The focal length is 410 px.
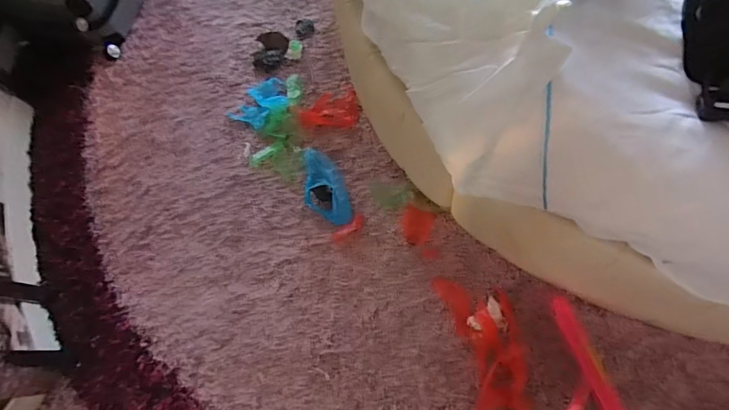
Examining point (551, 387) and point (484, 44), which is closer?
point (484, 44)

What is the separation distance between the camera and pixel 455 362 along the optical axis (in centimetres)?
107.2

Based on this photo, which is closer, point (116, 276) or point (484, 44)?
point (484, 44)

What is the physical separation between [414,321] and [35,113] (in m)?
1.452

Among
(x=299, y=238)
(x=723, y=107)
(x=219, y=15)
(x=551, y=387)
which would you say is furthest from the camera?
(x=219, y=15)

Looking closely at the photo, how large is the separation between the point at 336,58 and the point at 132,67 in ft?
2.452

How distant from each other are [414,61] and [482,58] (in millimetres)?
140

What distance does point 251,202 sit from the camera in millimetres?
1283

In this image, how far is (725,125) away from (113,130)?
1623mm

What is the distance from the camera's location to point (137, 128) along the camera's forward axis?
1406mm

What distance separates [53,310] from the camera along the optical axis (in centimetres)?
123.3

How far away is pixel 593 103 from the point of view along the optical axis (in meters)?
0.693

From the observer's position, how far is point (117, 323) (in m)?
1.213

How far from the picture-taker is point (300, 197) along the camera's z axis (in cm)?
126.4

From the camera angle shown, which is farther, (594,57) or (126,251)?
(126,251)

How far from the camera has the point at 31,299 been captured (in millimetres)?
1216

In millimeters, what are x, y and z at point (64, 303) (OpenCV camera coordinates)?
(-870, 285, 1195)

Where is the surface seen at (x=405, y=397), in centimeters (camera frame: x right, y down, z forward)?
(10.5, 49.6, 106.2)

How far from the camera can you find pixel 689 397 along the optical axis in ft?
3.202

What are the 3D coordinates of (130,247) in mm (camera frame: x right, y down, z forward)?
(-725, 132, 1276)

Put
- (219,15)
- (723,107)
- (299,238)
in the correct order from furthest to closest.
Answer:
(219,15)
(299,238)
(723,107)

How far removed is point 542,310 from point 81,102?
163.6cm

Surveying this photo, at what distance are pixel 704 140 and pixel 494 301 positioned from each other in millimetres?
589
